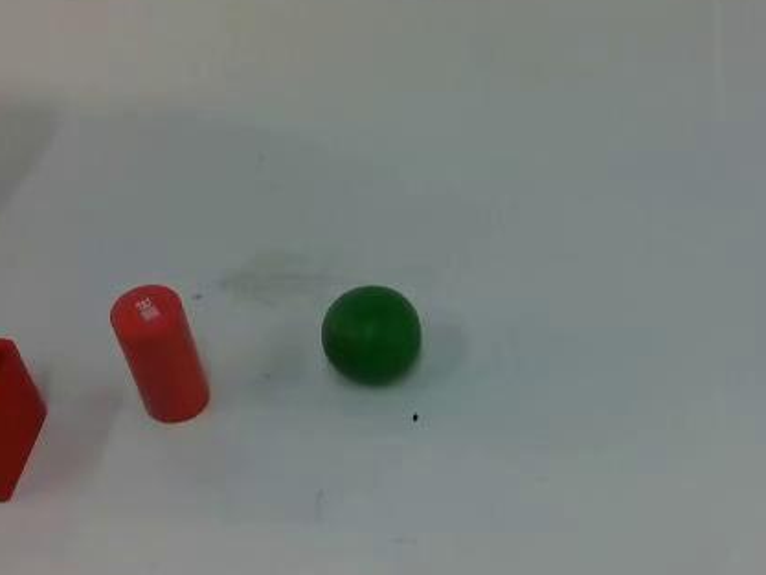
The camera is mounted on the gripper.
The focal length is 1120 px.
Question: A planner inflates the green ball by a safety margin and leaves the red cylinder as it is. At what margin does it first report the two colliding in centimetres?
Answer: 5

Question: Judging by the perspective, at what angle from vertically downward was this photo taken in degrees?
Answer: 45

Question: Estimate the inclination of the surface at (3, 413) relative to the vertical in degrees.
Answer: 0

